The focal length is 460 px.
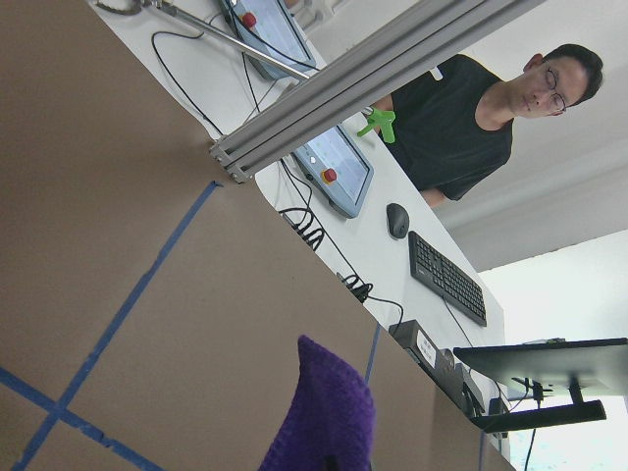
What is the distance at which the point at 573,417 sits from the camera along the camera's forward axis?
39.17 inches

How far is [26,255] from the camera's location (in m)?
0.425

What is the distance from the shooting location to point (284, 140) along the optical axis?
59.8 cm

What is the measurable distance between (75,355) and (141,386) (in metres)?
0.075

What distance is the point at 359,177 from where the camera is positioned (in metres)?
1.133

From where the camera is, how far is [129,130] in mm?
559

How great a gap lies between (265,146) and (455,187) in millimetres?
1217

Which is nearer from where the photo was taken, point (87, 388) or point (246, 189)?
point (87, 388)

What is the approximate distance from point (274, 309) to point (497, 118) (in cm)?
115.3

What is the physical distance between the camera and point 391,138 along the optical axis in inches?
50.42

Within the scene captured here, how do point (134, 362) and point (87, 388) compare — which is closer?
point (87, 388)

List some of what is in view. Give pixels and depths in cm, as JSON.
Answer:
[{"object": "operator", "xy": [492, 108], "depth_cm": 145.8}]

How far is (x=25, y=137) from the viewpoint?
45.8cm

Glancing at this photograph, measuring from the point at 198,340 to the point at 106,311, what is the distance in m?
0.114

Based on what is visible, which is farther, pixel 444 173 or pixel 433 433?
pixel 444 173

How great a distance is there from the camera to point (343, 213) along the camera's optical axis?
3.425ft

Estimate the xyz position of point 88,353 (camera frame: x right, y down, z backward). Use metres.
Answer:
(-0.217, 0.111, -0.439)

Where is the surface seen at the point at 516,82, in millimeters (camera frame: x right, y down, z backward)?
(620, -476, -1398)
